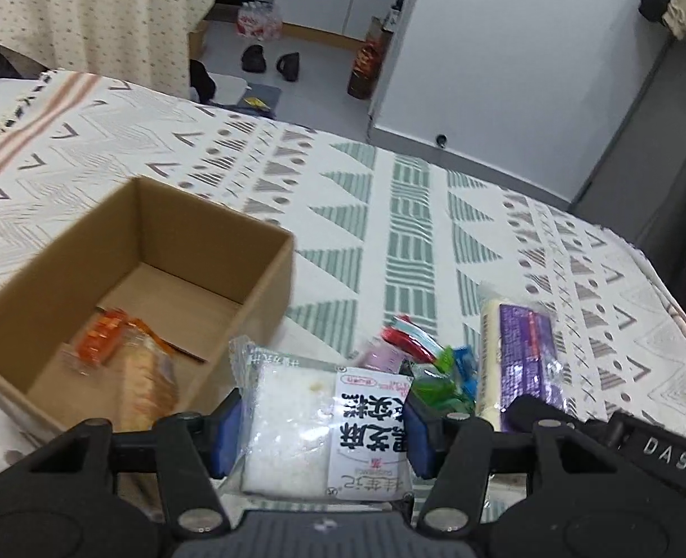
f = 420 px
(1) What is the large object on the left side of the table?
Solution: It is an open brown cardboard box.
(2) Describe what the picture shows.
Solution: A black gripper is over a table with a patterned cloth, where there is a cardboard box with snacks inside and several other colourful wrapped snacks beside it.
(3) Does the biscuit pack seen at (148, 377) lie farther from the camera than the spot at pixel (490, 178)?
Solution: No.
(4) Camera-to-orange-wrapped snack seen at (103, 338) range?
Solution: 28.1 centimetres.
(5) the open cardboard box seen at (47, 282) further from lens than the spot at pixel (524, 191)
Solution: No.
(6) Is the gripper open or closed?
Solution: The gripper is open, with its fingers apart on either side of a white packet.
